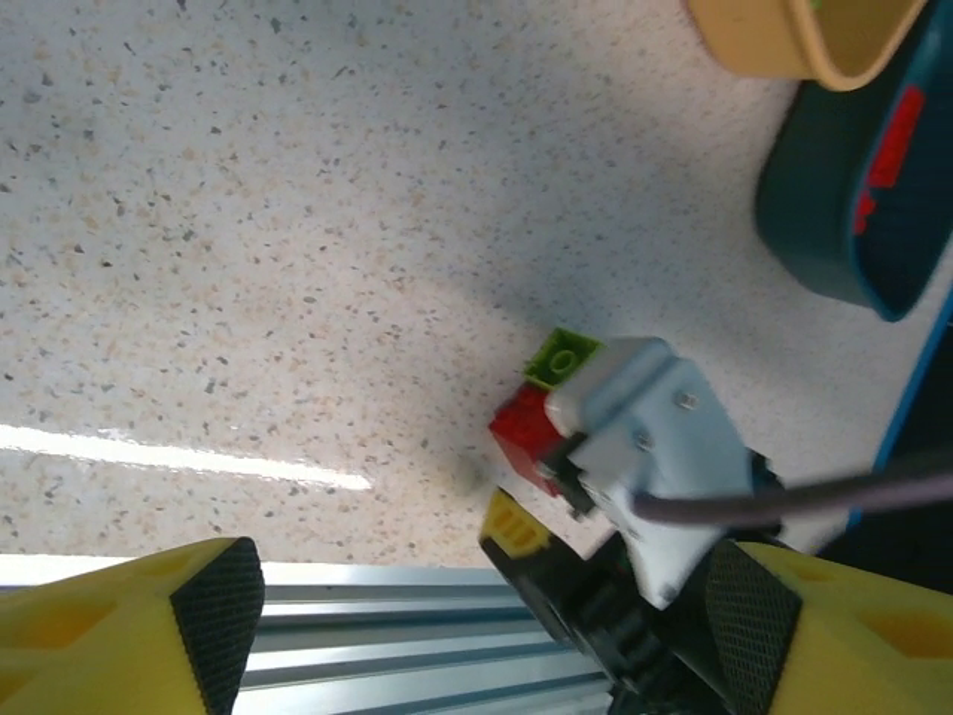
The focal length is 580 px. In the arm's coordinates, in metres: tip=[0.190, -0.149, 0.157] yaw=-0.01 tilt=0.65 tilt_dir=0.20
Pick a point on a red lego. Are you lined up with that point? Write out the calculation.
Red lego: pixel (521, 428)
Going straight down, the gripper lands at: (237, 339)
Error right in the picture ≈ 0.116 m
Error up in the picture ≈ -0.060 m
Picture right, in the arm's axes = (cos(yaw), sin(yaw)) = (cos(-0.01), sin(-0.01)) = (1.000, -0.010)
Picture up, in the arm's axes = (-sin(yaw), cos(yaw)) = (0.010, 1.000)
Move = error right * picture right + error up * picture up = 0.116 * (1.000, -0.010) + (-0.060) * (0.010, 1.000) = (0.115, -0.061) m
New position = tip + move = (0.190, -0.149) + (0.115, -0.061) = (0.305, -0.210) m
Length of the move = sqrt(0.115^2 + (-0.061)^2) = 0.130 m
Lined up (within 0.02 m)? 0.130 >= 0.02, so no
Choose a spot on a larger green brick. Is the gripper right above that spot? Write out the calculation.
Larger green brick: pixel (563, 353)
Going straight down, the gripper lands at: (237, 339)
Error right in the picture ≈ 0.147 m
Error up in the picture ≈ -0.032 m
Picture right, in the arm's axes = (cos(yaw), sin(yaw)) = (cos(-0.01), sin(-0.01)) = (1.000, -0.010)
Picture up, in the arm's axes = (-sin(yaw), cos(yaw)) = (0.010, 1.000)
Move = error right * picture right + error up * picture up = 0.147 * (1.000, -0.010) + (-0.032) * (0.010, 1.000) = (0.147, -0.033) m
New position = tip + move = (0.190, -0.149) + (0.147, -0.033) = (0.337, -0.182) m
Length of the move = sqrt(0.147^2 + (-0.033)^2) = 0.151 m
Lined up (within 0.02 m)? 0.151 >= 0.02, so no
